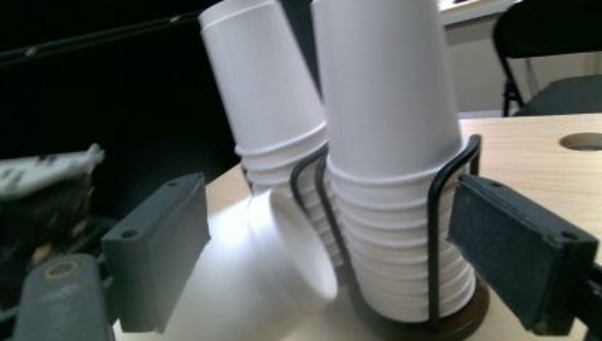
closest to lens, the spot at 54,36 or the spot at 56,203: the spot at 56,203
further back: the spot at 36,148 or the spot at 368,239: the spot at 36,148
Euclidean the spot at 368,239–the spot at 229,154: 1319 mm
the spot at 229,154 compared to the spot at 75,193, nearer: the spot at 75,193
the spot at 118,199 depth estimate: 1096 mm
